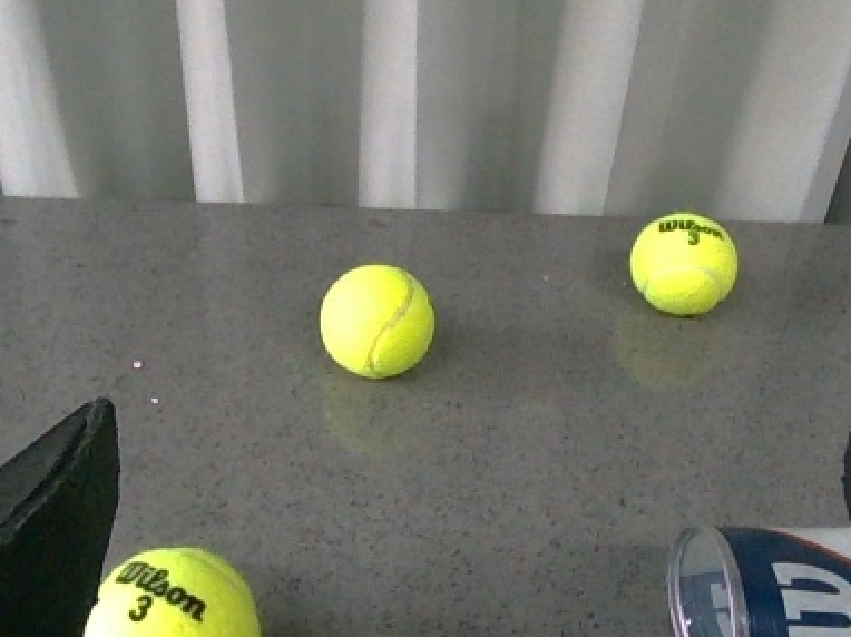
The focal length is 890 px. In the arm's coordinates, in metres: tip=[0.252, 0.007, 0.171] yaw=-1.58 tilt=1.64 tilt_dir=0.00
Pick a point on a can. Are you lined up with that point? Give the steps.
Can: pixel (778, 615)
Going straight down, the gripper lands: below the picture
Error right in the picture ≈ 0.130 m
Error up in the picture ≈ 0.138 m
Picture right, in the arm's axes = (cos(yaw), sin(yaw)) = (cos(-1.58), sin(-1.58)) = (-0.009, -1.000)
Picture up, in the arm's axes = (-sin(yaw), cos(yaw)) = (1.000, -0.009)
Move = error right × picture right + error up × picture up = 0.130 × (-0.009, -1.000) + 0.138 × (1.000, -0.009) = (0.137, -0.131) m
Target = tip + move = (0.252, 0.007) + (0.137, -0.131) = (0.389, -0.124) m
Length of the move = √(0.137² + (-0.131)²) = 0.190 m
Lined up (within 0.02 m)? 0.190 ≥ 0.02, so no
